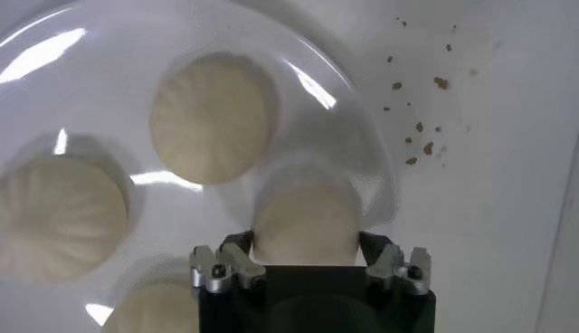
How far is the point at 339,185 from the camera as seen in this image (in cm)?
23.5

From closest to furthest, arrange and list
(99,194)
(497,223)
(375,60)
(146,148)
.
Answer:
1. (99,194)
2. (146,148)
3. (375,60)
4. (497,223)

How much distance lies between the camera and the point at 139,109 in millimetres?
209

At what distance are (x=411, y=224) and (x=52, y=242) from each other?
0.260 metres

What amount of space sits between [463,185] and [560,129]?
108 mm

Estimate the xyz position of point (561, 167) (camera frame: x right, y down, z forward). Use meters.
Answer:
(0.254, 0.000, 0.278)

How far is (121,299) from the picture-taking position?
0.227 meters

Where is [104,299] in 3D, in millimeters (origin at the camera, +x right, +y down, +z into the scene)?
(-144, 101, 224)

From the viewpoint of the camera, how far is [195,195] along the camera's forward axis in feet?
0.742

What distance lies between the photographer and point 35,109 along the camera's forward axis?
193 millimetres

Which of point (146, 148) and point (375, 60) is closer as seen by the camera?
point (146, 148)

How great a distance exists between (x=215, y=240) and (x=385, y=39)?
0.210m

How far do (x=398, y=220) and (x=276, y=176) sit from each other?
0.379ft

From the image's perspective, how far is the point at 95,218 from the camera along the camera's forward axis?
0.593 feet

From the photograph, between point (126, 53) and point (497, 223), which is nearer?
point (126, 53)

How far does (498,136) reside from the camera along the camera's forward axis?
264 mm

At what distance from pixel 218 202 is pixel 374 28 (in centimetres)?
18.5

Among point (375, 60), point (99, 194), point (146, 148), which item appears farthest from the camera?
point (375, 60)

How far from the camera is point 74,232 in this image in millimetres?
173

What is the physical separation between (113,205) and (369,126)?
0.607ft

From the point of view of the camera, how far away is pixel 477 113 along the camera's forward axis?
10.16 inches

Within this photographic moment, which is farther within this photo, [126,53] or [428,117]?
[428,117]

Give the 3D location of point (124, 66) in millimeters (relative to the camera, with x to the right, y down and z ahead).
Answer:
(-114, -68, 199)
